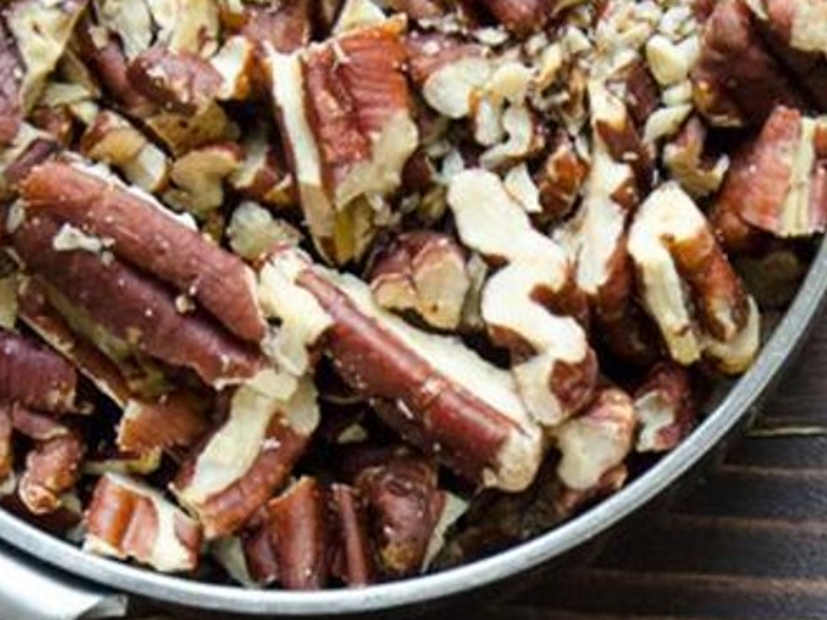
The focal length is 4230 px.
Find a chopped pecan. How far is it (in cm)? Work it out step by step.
Pixel: (410, 375)
Opposite edges: (263, 263), (538, 471)
Apparent size = sqrt((538 - 263)^2 + (471 - 263)^2) = 345 px
Physical size: about 2.4 cm
Depth = focal length * physical size / apparent size = 4230 * 2.4 / 345 = 29.4 cm
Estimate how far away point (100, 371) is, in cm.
30.2
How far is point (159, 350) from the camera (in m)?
0.299
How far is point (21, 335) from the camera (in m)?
0.303
